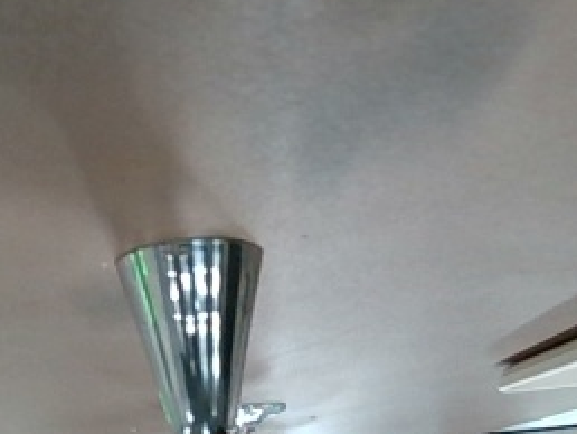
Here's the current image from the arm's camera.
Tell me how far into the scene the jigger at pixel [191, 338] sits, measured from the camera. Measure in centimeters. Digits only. 22.3
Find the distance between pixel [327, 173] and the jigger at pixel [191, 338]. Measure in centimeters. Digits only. 6.4
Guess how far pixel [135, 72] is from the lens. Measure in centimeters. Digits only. 13.0
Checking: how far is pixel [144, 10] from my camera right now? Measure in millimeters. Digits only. 114
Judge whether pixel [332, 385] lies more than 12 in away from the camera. yes
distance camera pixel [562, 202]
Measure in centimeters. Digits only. 22.7
